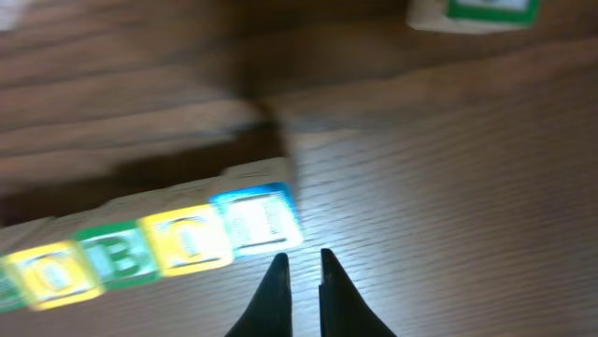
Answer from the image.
Q1. Is the green block located at (113,243) to the gripper's left or to its right?
A1. Left.

Q2. How deep is the yellow block located at (59,281) relative to the fingertips, in the gripper's pointing direction?
A2. Roughly 2.5 cm.

Q3. Which way, up or down in its own camera frame, should the end effector shift to point directly at the yellow block located at (59,281)?
A3. Down.

Q4. Can you confirm the yellow block located at (59,281) lies to the right of the end effector?
A4. No.

Q5. What is the projected distance from the fingertips to the green block located at (113,243) along the approach direction?
A5. Roughly 2.8 cm.

